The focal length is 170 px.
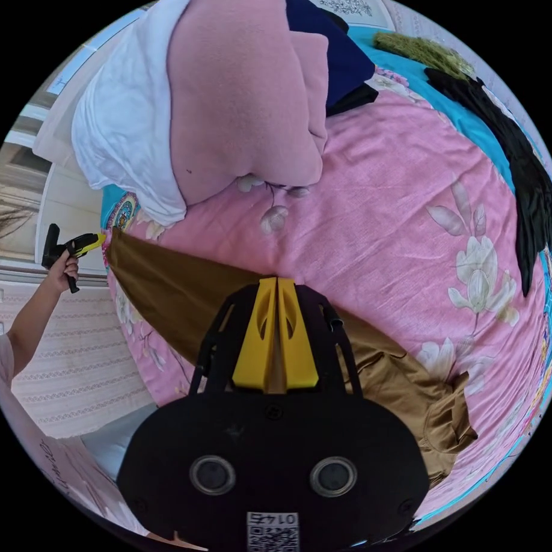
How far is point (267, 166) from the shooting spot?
5.21 inches

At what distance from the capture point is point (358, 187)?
0.523ft

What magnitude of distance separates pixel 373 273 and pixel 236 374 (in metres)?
0.151

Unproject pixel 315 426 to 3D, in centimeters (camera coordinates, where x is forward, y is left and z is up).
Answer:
(3.8, -1.2, -4.6)

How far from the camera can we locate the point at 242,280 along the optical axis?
7.76 inches

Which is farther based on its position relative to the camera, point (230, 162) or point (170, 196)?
point (170, 196)

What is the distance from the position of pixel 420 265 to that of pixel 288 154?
0.165 meters

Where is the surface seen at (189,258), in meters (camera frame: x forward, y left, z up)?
(0.234, 0.131, 0.027)

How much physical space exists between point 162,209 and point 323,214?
0.238 meters

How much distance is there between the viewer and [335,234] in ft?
0.549

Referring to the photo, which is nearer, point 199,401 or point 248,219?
point 199,401

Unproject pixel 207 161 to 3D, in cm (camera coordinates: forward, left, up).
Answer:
(12.6, 6.2, 10.4)

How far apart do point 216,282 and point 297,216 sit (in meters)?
0.128

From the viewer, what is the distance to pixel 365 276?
154 millimetres

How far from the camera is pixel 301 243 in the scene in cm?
18.0

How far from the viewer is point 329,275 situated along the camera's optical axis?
16.7 centimetres

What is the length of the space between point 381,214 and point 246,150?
0.143m

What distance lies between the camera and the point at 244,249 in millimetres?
204

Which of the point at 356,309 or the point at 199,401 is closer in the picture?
the point at 199,401

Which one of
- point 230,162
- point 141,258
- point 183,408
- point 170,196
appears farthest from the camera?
point 141,258

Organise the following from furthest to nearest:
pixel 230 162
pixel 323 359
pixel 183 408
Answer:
pixel 230 162 → pixel 323 359 → pixel 183 408

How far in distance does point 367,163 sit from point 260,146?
0.436 feet

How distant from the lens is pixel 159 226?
0.265m
